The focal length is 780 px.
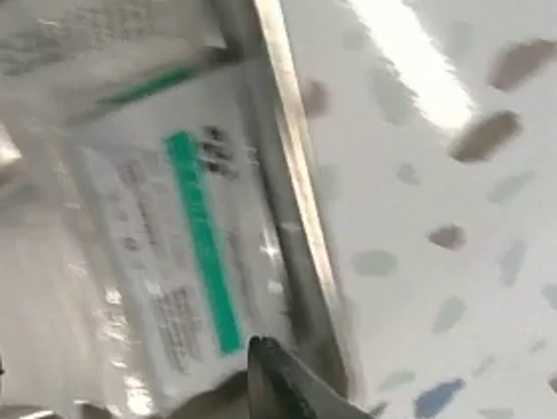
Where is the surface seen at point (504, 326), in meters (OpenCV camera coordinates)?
(0.075, 0.040, 0.275)

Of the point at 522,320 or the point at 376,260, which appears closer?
the point at 376,260

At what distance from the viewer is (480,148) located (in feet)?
0.77

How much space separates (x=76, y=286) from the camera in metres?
0.20

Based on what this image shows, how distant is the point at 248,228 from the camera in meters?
0.22

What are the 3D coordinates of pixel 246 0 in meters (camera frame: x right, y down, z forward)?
(-0.008, -0.050, 0.190)

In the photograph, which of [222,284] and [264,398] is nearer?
[264,398]

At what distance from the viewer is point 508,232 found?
0.25 m

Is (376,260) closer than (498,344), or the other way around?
(376,260)

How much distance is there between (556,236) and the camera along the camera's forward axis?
25.9cm

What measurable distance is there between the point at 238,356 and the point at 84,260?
0.189 ft

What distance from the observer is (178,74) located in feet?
0.64

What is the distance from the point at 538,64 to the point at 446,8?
3.4 cm

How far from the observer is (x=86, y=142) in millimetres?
189

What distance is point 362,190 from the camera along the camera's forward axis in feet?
0.76

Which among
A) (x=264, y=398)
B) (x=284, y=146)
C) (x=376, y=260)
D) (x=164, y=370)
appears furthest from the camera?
(x=376, y=260)

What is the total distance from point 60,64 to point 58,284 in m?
0.06

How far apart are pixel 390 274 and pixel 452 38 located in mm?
76

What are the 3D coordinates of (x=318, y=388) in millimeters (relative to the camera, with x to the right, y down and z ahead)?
(6, 27, 117)

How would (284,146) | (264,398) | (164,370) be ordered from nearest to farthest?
(264,398) → (284,146) → (164,370)

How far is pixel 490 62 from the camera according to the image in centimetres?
22.1

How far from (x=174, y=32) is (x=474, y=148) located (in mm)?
95

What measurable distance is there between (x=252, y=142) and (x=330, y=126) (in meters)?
0.03
